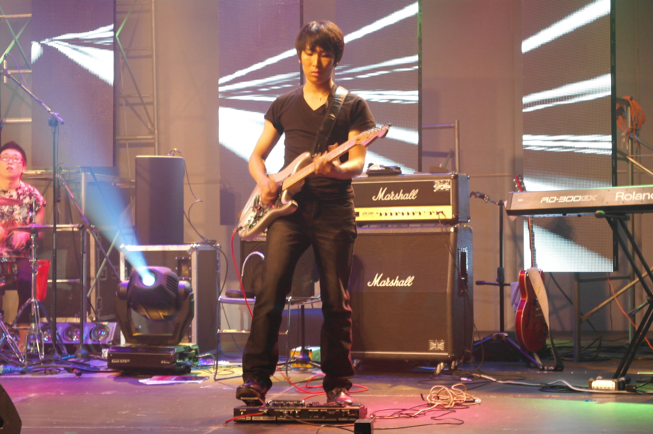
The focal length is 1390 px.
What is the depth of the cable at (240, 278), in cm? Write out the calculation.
Opposite edges: (236, 227), (251, 318)
Real span ≈ 38.5 cm
Apparent span = √((251 − 236)² + (318 − 227)²) = 92 px
Depth = focal length × real span ÷ apparent span = 1390 × 38.5 ÷ 92 = 581.7 cm
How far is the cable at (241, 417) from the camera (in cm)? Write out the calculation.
Opposite edges: (224, 422), (263, 412)
Real span ≈ 16.0 cm
Apparent span = √((263 − 224)² + (422 − 412)²) = 40 px
Depth = focal length × real span ÷ apparent span = 1390 × 16.0 ÷ 40 = 556.0 cm
